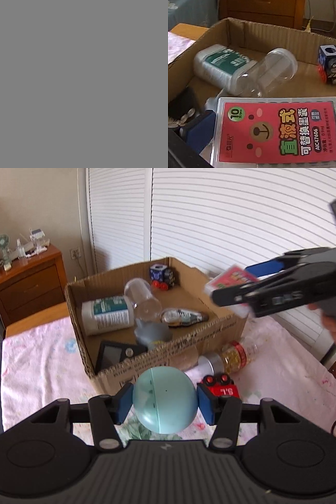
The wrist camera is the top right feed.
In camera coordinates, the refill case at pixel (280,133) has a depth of 13.2 cm.
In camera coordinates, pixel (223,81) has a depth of 32.2 cm.
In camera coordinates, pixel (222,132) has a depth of 13.7 cm.
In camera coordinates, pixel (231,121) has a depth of 14.1 cm.
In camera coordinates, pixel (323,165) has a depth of 11.9 cm.
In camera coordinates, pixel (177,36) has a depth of 50.6 cm.
